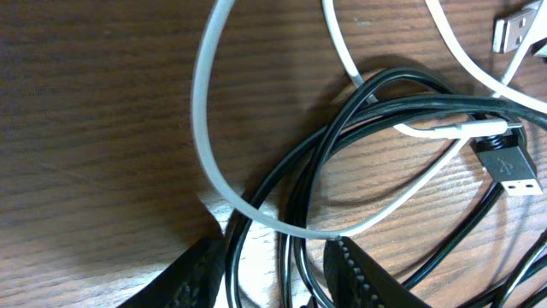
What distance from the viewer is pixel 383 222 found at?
4.70 inches

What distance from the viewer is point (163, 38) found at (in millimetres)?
70

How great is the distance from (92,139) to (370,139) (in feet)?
0.289

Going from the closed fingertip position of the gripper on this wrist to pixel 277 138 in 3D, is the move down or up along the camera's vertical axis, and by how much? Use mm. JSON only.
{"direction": "up", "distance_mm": 39}

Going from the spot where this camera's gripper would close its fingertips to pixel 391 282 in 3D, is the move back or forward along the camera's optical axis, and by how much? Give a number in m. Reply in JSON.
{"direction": "back", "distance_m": 0.031}

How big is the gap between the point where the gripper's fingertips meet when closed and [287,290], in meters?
0.025

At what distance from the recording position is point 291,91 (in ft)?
0.283

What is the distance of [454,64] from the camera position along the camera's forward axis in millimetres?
102

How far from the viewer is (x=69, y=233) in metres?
0.080

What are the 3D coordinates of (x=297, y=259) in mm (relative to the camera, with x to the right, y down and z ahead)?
(8, 40, 106)

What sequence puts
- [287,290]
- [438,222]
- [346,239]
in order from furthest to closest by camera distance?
[438,222] > [287,290] > [346,239]

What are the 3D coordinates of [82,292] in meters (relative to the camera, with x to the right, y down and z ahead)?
(-0.061, 0.044, 0.087)

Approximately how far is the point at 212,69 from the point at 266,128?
2.4 centimetres

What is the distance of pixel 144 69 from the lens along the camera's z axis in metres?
0.071

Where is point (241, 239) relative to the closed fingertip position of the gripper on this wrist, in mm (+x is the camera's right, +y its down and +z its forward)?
(-11, -4, 1)

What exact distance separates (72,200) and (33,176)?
0.035 ft

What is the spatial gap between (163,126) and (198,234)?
0.126ft

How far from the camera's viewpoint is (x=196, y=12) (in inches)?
2.77

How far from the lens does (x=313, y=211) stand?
0.105 m

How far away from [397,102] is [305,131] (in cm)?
3.3

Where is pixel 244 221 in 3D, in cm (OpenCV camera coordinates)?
(-1.1, 2.3, 9.5)

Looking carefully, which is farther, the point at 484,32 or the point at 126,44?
the point at 484,32

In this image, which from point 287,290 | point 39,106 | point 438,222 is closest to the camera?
point 39,106

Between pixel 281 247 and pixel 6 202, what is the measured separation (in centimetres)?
8.2

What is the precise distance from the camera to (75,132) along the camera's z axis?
71mm

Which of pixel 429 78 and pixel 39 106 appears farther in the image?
pixel 429 78

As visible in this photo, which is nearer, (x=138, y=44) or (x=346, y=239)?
(x=138, y=44)
